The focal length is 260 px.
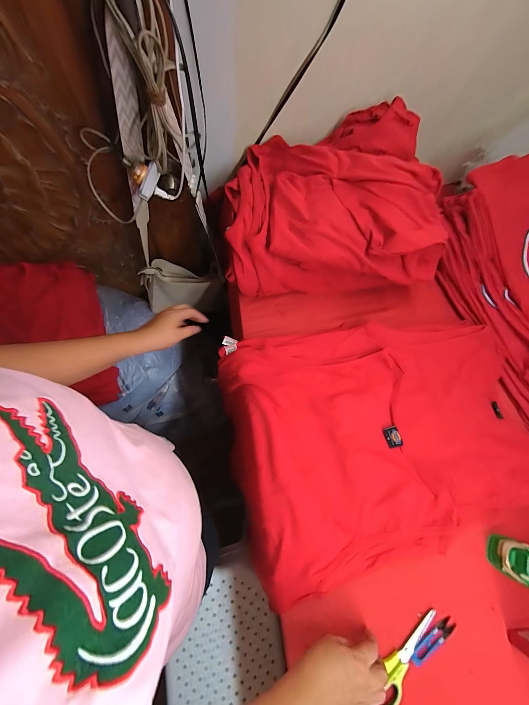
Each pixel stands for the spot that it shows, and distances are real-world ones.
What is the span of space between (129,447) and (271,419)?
1.038 feet

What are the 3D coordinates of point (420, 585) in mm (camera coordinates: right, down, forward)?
(297, 442, 495)

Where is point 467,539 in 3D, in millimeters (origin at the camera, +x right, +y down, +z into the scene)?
(405, 373, 519)

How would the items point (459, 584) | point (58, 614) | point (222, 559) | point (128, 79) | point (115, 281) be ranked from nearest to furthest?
point (58, 614) → point (128, 79) → point (459, 584) → point (222, 559) → point (115, 281)

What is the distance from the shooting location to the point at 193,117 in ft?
1.603

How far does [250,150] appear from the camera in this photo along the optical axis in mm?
657

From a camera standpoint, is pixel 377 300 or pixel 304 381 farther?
pixel 377 300

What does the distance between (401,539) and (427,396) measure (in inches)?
11.79

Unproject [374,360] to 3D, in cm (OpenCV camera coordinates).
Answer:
(25.9, 1.9, 61.3)

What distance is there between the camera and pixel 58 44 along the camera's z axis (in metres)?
0.380

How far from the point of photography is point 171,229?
28.80 inches

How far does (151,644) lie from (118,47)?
27.04 inches

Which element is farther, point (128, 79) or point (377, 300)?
point (377, 300)

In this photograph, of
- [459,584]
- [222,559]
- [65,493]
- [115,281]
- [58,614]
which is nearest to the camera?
[58,614]

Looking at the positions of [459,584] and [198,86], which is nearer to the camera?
[459,584]

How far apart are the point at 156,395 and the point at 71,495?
2.785 feet

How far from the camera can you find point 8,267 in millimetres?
670

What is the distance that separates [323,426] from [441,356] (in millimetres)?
342

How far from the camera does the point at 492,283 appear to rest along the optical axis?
65.5 centimetres

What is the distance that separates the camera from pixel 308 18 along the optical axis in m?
0.481

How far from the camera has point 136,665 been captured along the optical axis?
168mm

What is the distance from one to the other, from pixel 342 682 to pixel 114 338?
629mm

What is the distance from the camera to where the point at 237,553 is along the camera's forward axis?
70.7cm
